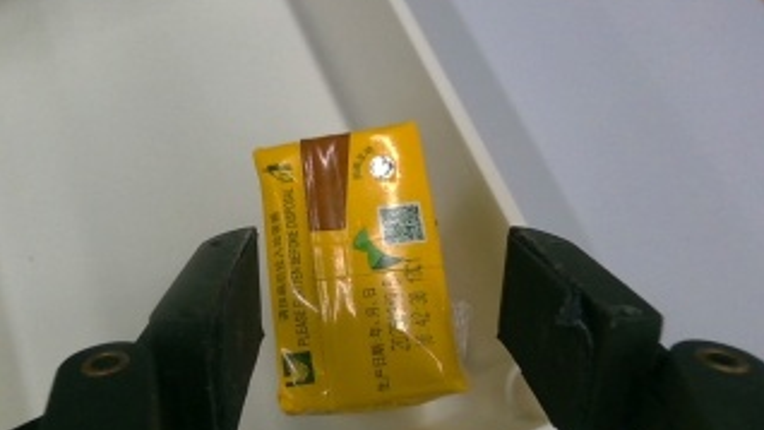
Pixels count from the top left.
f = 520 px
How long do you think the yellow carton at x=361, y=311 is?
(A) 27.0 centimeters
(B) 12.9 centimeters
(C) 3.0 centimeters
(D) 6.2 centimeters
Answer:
(D) 6.2 centimeters
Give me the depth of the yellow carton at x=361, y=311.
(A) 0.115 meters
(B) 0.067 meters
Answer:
(A) 0.115 meters
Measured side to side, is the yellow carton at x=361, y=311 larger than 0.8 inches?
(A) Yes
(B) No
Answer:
(A) Yes
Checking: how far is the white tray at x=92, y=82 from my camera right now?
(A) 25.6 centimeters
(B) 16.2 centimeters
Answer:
(A) 25.6 centimeters
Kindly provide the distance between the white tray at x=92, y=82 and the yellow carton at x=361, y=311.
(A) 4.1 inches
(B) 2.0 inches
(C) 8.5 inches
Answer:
(C) 8.5 inches
